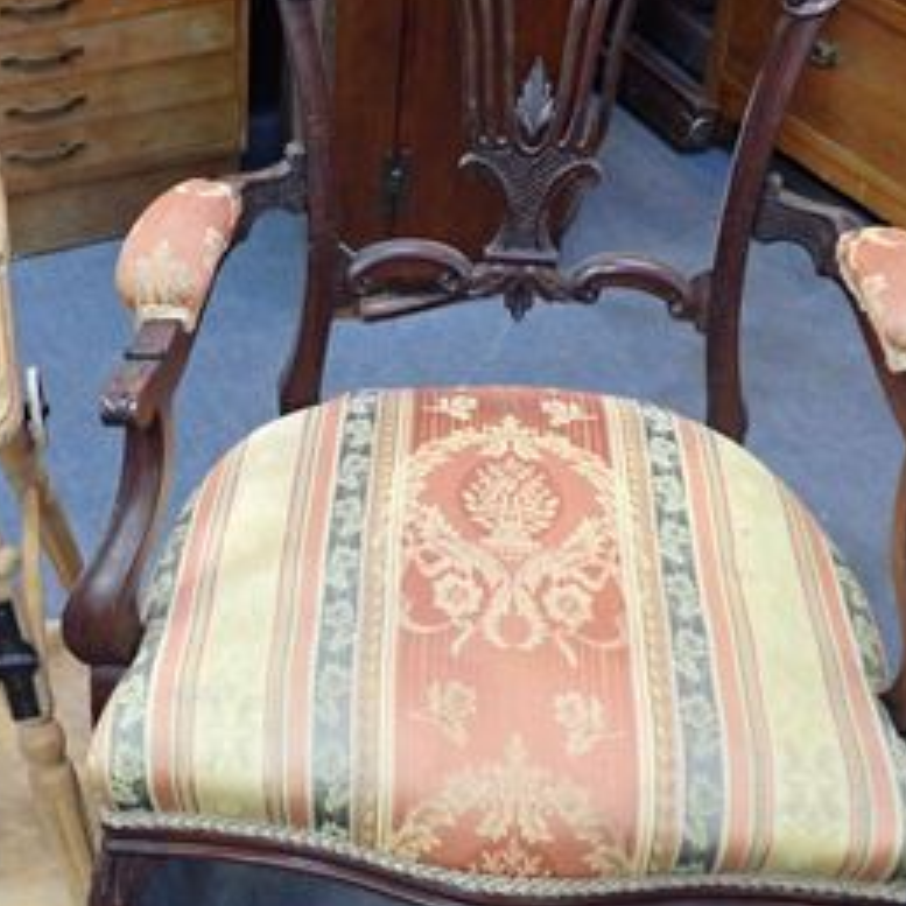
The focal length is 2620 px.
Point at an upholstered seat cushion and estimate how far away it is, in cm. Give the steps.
Pixel: (519, 655)
Edge pixels: (148, 606), (883, 711)
Apparent span = √((883 - 148)² + (711 - 606)²) = 742 px
True span ≈ 48.9 cm
Distance = focal length · true span / apparent span = 2620 · 48.9 / 742 = 172.7 cm
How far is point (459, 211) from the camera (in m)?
2.910
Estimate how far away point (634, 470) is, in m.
1.873
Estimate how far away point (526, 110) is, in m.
1.944
